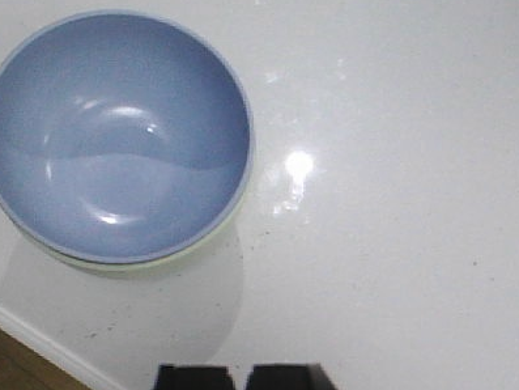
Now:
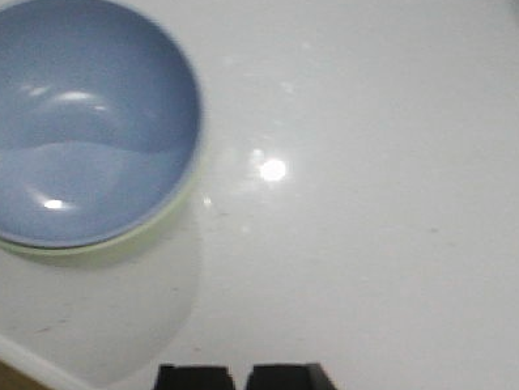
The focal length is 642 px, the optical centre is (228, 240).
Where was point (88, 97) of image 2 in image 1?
[138, 112]
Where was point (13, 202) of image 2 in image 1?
[65, 212]
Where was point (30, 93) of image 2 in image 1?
[83, 106]
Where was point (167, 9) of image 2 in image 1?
[217, 20]
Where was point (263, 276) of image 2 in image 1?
[301, 296]
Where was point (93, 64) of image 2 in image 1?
[146, 80]
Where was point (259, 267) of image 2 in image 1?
[297, 287]
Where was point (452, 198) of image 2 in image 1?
[491, 227]
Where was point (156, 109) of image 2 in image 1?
[205, 127]
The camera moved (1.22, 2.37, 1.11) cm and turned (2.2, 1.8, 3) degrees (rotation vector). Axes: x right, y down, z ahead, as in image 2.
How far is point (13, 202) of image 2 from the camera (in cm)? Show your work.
Match in image 1: (65, 212)
Lens distortion: small
Corrected for the turn = (65, 212) rotated by (-2.2, -1.8, -3) degrees = (43, 246)
Parallax in y = 246 - 202 = 44 px
Pixels from centre = 246 - 240 = 6 px
Depth = (focal length × move down - pixels from centre × move ahead) / parallax = (642 × 2.37 - 6 × 1.11) / 44 = (1521.54 - 6.66) / 44 = 1514.88 / 44 = 34.4 cm
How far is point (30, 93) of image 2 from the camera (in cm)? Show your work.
Match in image 1: (83, 106)
Lens distortion: small
Corrected for the turn = (83, 106) rotated by (-2.2, -1.8, -3) degrees = (57, 139)
Parallax in y = 139 - 93 = 46 px
Pixels from centre = 139 - 240 = -101 px
Depth = (focal length × move down - pixels from centre × move ahead) / parallax = (642 × 2.37 - (-101) × 1.11) / 46 = (1521.54 - (-112.11)) / 46 = 1633.65 / 46 = 35.5 cm
